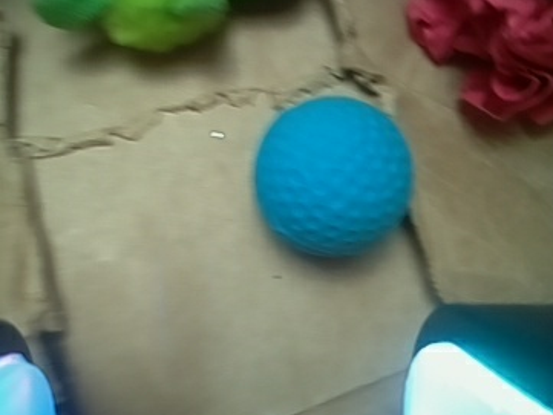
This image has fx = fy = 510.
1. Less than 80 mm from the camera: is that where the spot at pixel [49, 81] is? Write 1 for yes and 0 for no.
0
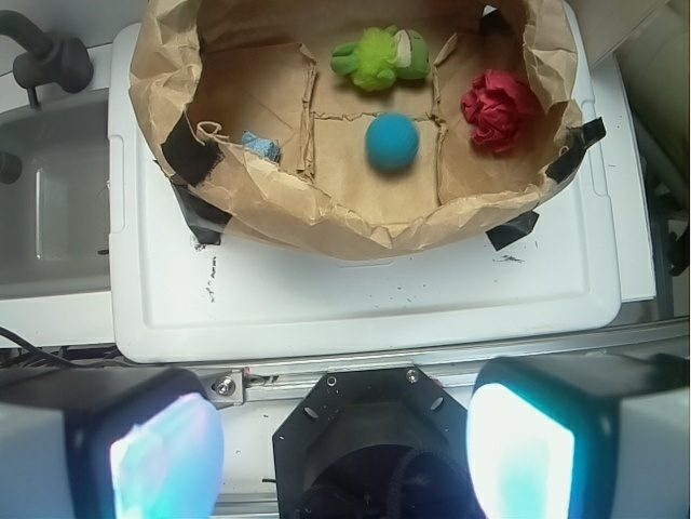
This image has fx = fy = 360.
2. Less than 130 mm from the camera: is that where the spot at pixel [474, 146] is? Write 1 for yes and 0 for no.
0
